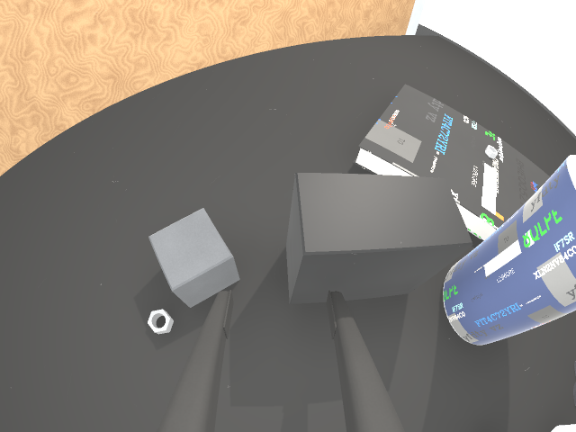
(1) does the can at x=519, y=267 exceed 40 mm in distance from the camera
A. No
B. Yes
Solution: B.
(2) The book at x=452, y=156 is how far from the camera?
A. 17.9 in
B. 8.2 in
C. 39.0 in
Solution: B.
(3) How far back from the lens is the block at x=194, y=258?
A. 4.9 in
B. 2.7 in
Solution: A.
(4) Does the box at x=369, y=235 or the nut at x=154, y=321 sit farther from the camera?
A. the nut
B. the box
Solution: A.
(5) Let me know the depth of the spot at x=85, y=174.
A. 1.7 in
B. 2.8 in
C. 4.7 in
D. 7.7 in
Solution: D.
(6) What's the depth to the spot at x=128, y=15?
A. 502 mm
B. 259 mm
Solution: B.
